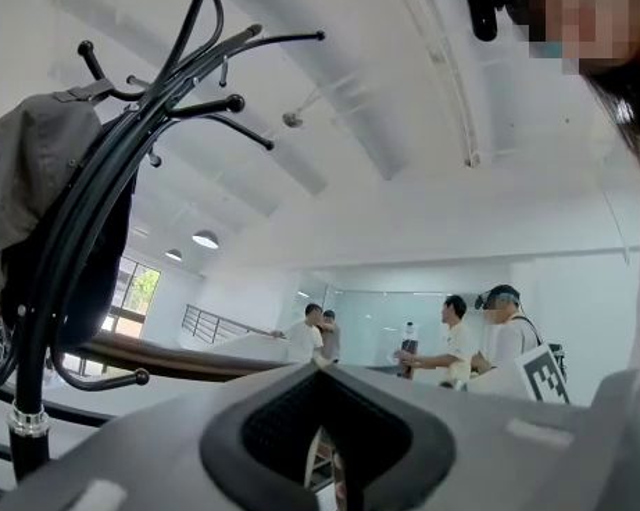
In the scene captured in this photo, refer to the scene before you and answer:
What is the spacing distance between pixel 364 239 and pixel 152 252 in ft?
19.30

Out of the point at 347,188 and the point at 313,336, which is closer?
the point at 313,336

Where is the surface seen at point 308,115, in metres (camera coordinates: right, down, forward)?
(-0.143, -1.910, 2.562)

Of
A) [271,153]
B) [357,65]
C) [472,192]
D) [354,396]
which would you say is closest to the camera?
[354,396]

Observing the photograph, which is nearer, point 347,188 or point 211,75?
point 211,75

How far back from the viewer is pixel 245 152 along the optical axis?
129.52 inches

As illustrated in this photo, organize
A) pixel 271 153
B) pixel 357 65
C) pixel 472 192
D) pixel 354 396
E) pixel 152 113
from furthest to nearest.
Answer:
pixel 271 153 > pixel 472 192 > pixel 357 65 > pixel 152 113 > pixel 354 396

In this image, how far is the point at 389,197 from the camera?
320.6 centimetres

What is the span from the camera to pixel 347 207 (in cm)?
362.2

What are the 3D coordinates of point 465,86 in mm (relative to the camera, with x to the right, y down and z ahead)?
(1450, -1675, 1510)

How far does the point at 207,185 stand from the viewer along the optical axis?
13.066ft

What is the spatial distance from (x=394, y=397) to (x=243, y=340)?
2548 mm

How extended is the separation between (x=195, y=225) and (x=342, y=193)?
3.96 m

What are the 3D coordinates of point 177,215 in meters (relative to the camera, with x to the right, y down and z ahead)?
(-3.648, -1.029, 4.689)

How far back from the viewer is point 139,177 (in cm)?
364.7

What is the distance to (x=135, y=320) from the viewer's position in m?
4.49

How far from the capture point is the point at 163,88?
196mm

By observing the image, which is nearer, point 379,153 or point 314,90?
point 314,90

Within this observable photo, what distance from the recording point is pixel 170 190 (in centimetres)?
407.0

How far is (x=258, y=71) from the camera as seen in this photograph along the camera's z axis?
6.672ft

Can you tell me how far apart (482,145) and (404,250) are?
1714 mm

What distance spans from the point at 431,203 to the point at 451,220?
39.8 cm

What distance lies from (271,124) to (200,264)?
4.72m
